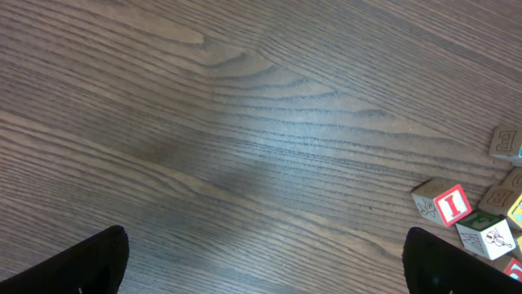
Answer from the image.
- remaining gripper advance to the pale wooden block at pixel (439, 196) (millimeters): 122
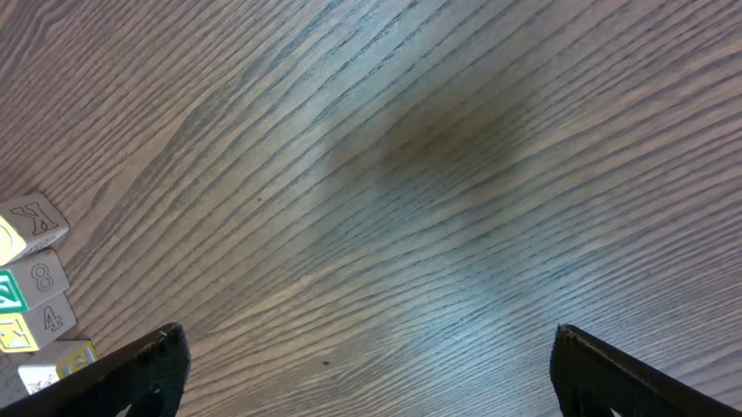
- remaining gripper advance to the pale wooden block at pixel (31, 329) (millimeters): 117
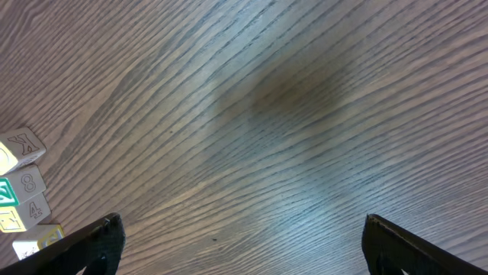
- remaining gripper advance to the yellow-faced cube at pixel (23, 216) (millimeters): 119
